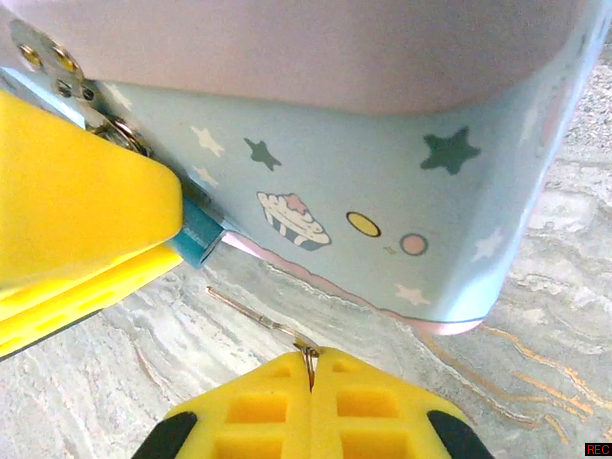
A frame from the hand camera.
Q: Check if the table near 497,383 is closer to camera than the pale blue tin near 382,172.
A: No.
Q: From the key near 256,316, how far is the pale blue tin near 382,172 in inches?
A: 4.9
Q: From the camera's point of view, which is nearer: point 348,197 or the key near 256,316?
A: point 348,197
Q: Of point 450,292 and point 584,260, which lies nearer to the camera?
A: point 450,292
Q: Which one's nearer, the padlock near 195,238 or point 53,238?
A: point 53,238
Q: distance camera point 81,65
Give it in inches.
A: 2.8
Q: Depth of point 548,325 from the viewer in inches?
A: 4.8
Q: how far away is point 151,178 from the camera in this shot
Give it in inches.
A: 3.1
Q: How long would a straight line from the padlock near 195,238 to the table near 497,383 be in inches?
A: 4.3
